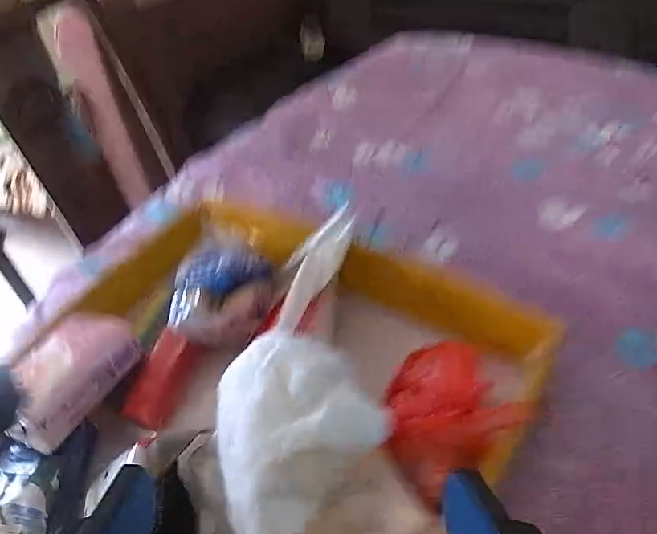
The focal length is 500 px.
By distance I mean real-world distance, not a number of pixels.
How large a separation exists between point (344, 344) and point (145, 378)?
102 mm

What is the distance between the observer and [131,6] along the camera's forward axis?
1.074 metres

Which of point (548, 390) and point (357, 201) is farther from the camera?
point (357, 201)

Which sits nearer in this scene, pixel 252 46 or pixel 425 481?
pixel 425 481

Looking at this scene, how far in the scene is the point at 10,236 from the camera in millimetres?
2152

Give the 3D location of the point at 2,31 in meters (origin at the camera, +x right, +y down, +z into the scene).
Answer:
(-0.495, -0.395, 0.586)

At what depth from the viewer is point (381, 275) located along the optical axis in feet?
0.812

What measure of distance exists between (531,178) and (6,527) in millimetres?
385

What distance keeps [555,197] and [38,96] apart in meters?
0.748

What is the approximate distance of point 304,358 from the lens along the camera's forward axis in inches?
6.06

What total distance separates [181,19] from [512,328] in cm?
133.4

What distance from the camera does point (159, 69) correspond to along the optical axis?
1.206 m

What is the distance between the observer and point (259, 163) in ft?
1.318

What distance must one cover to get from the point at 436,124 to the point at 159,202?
24.8 cm

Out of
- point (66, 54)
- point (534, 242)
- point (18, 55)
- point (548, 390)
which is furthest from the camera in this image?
point (66, 54)

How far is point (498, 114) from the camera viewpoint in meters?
0.426

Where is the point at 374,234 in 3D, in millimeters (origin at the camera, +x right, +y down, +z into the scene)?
(29, -21, 305)

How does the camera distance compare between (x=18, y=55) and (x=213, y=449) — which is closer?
(x=213, y=449)

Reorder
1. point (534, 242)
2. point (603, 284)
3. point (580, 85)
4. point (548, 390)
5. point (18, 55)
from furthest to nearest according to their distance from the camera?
1. point (18, 55)
2. point (580, 85)
3. point (534, 242)
4. point (603, 284)
5. point (548, 390)

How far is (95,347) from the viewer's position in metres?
0.215

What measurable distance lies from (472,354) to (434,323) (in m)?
0.048

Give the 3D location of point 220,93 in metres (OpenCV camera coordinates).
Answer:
(-0.296, -0.499, 1.316)

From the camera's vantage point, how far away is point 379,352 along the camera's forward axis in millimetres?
236
